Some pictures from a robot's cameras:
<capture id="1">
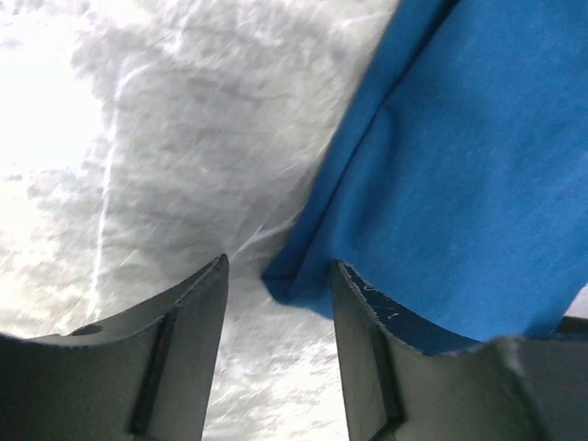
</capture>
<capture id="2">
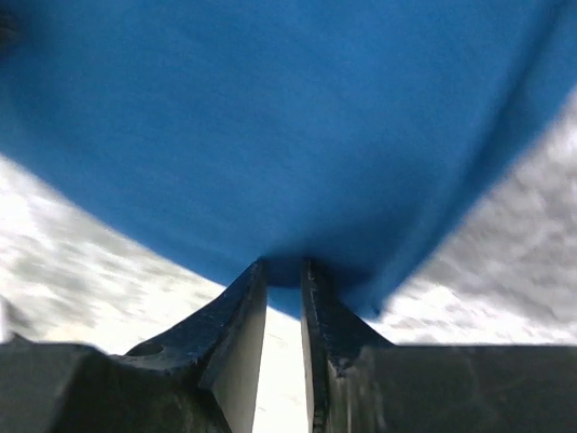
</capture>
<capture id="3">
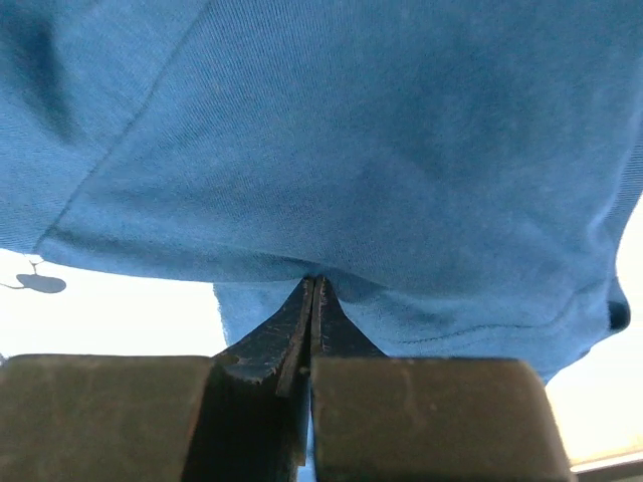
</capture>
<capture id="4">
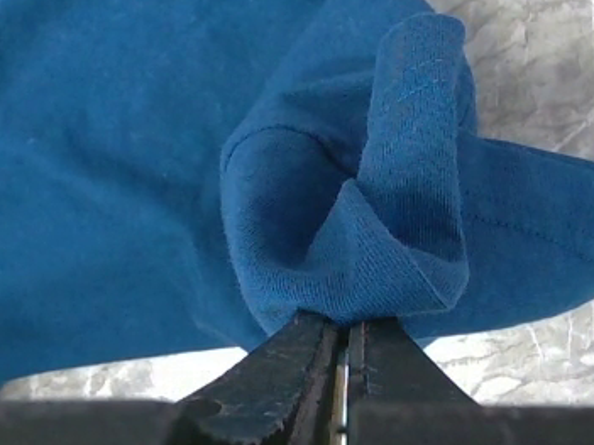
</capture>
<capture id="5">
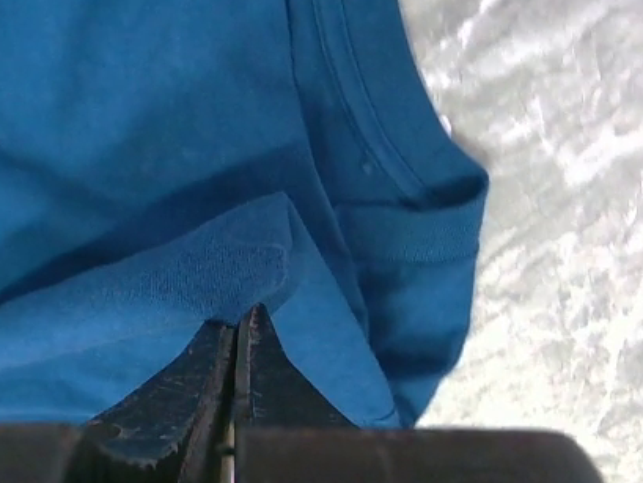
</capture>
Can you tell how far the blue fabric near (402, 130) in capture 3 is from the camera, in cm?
12.3 centimetres

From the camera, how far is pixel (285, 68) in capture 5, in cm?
20.6 centimetres

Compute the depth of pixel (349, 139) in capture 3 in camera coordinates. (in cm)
12.2 centimetres

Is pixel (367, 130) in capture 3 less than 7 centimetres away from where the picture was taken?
No

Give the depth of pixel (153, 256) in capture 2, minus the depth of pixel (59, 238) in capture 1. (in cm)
9.5 centimetres

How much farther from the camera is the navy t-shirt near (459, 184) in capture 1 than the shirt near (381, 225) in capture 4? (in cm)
2.1 centimetres

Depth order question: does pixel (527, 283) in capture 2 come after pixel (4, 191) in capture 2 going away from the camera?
No

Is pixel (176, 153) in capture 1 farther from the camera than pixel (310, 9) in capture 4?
No

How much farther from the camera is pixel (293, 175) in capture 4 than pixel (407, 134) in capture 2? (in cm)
6.3 centimetres

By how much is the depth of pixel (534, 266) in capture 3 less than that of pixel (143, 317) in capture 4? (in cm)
14.8 centimetres

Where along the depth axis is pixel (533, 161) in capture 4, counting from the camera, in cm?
22.0 centimetres

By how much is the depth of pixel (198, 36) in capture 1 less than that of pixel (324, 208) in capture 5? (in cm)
10.9 centimetres

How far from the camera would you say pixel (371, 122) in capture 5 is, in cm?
21.2 centimetres

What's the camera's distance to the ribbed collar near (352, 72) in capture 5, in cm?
20.5 centimetres

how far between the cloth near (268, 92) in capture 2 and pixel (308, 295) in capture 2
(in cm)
6.2 centimetres

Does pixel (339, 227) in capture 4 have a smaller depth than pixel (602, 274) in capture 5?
Yes

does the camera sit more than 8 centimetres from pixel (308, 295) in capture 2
Yes

